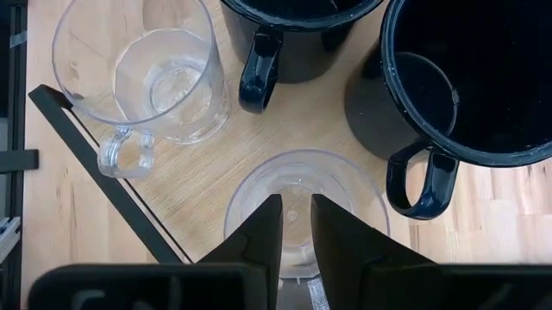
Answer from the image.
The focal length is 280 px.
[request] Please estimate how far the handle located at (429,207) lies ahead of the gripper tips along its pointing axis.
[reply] Approximately 1.1 in.
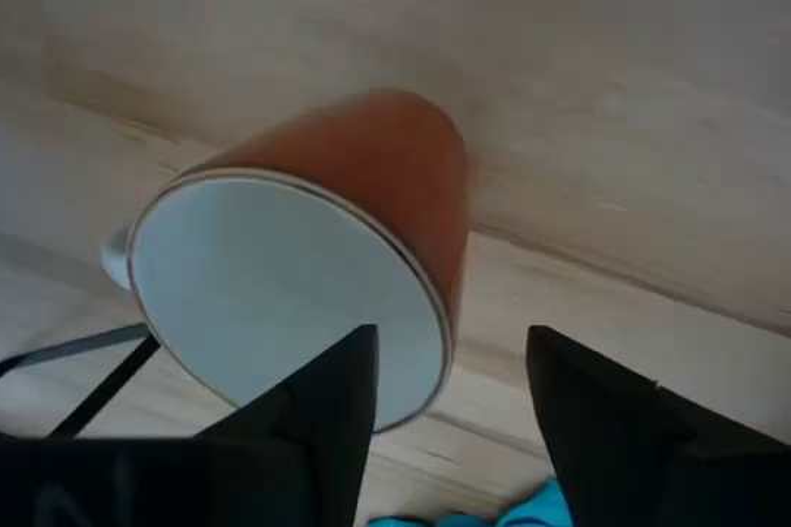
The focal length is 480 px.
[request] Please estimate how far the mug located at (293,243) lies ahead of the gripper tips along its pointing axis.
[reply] Approximately 0.6 in.
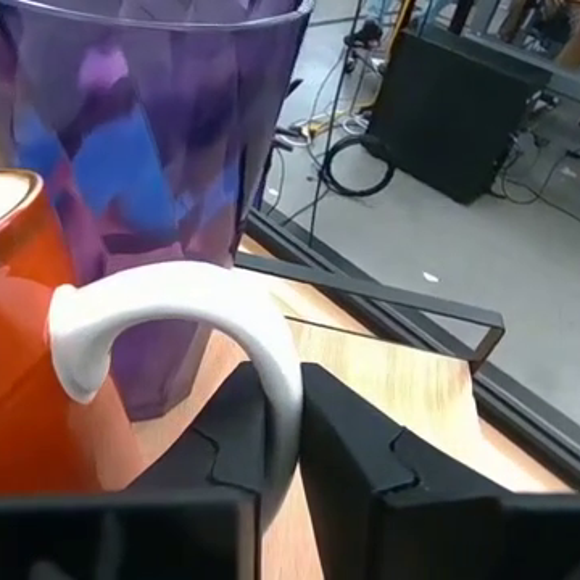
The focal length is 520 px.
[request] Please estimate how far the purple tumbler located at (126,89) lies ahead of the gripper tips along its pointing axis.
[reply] Approximately 0.7 in.
